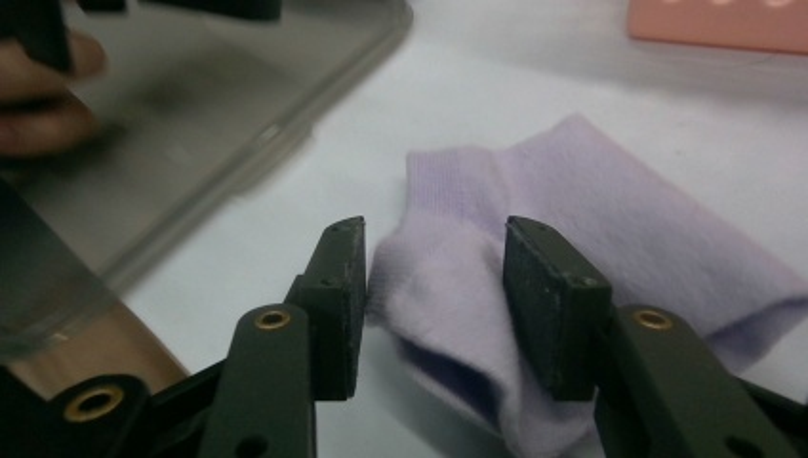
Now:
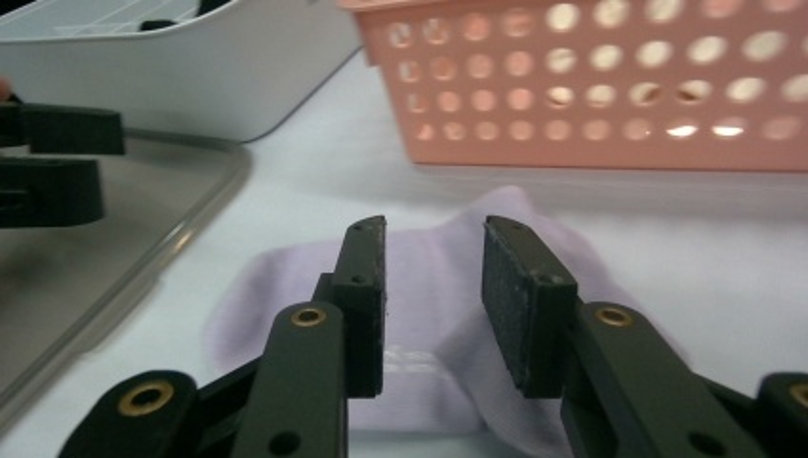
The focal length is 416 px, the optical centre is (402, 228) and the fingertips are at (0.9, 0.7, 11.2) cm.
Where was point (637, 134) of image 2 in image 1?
out of view
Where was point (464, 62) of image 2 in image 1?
out of view
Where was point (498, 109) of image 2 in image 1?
out of view
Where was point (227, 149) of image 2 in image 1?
[388, 3]
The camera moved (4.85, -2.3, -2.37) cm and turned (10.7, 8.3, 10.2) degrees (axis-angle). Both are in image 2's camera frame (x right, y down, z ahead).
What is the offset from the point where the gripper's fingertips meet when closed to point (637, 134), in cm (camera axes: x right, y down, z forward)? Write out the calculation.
Same point in image 1: out of view, so can't triangulate
Depth ≈ 16.4 cm
Right of the camera = (x - centre x) * depth / focal length = (637 - 402) * 16.4 / 416 = 9.3 cm
Down from the camera = (y - centre y) * depth / focal length = (134 - 228) * 16.4 / 416 = -3.7 cm
From the fingertips = (right, down, depth) - fingertips = (9.3, -3.7, 16.4) - (0.9, 0.7, 11.2) = (8.4, -4.4, 5.2) cm
Is that point where the fingertips would close? no
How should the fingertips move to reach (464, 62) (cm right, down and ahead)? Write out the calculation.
Same point in image 1: out of view, so can't triangulate
Depth ≈ 16.2 cm
Right of the camera = (x - centre x) * depth / focal length = (464 - 402) * 16.2 / 416 = 2.4 cm
Down from the camera = (y - centre y) * depth / focal length = (62 - 228) * 16.2 / 416 = -6.5 cm
From the fingertips = (right, down, depth) - fingertips = (2.4, -6.5, 16.2) - (0.9, 0.7, 11.2) = (1.5, -7.2, 5.0) cm
Is that point where the fingertips would close? no
